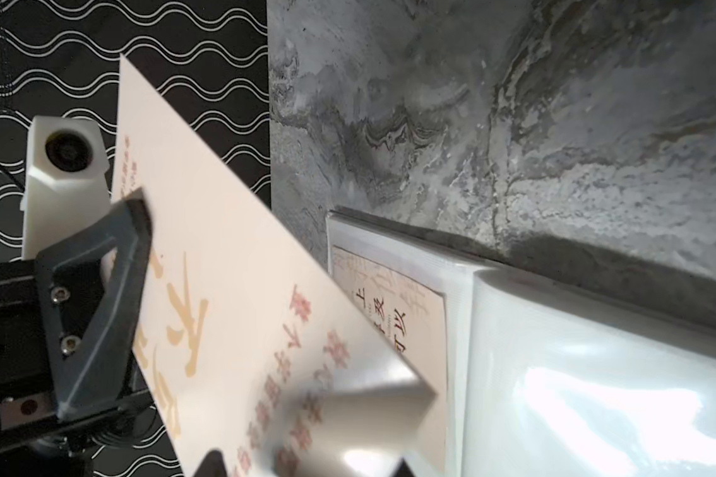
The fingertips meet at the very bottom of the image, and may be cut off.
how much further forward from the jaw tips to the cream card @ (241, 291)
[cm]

2.2 cm

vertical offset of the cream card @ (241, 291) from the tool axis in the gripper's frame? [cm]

3.2 cm up

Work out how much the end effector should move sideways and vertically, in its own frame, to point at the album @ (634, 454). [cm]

9.9 cm right; 2.4 cm down

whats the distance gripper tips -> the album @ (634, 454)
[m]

0.105 m

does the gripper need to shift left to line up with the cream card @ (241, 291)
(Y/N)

Y

